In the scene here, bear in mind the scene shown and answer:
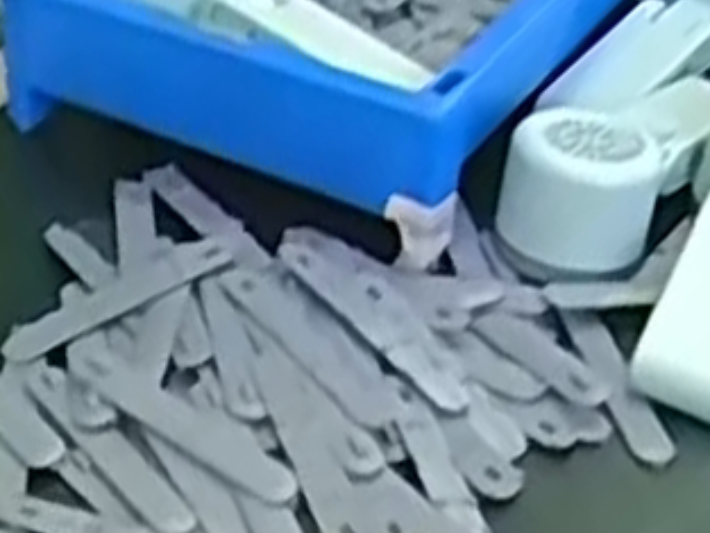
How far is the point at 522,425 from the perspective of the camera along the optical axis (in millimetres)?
576

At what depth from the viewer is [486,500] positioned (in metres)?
0.55

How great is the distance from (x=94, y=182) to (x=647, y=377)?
249mm

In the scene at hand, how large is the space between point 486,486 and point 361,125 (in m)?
0.15

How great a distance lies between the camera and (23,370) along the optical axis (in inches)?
22.83

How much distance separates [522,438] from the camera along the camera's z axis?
57.0 cm

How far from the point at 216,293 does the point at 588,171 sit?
0.15m

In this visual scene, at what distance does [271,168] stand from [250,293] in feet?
0.23

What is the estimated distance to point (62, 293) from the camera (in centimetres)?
61.6

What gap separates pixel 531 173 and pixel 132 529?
211mm

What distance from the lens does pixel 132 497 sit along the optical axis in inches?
20.97

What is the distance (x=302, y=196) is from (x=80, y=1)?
4.68 inches

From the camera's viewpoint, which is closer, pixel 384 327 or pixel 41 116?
pixel 384 327

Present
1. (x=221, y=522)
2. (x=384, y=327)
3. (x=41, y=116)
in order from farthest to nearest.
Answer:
1. (x=41, y=116)
2. (x=384, y=327)
3. (x=221, y=522)

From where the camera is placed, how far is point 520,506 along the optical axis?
0.55 metres

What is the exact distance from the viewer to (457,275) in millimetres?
652

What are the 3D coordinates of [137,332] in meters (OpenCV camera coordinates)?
(-0.079, 0.024, 0.590)

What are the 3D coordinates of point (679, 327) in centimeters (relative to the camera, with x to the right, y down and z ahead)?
(11.5, 2.2, 59.8)

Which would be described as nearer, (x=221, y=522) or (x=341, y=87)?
(x=221, y=522)

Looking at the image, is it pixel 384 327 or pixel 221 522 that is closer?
pixel 221 522

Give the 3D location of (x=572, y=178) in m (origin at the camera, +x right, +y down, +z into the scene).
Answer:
(0.082, -0.033, 0.624)

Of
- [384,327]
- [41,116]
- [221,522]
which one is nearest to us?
[221,522]

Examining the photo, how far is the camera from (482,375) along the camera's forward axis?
59.1 centimetres
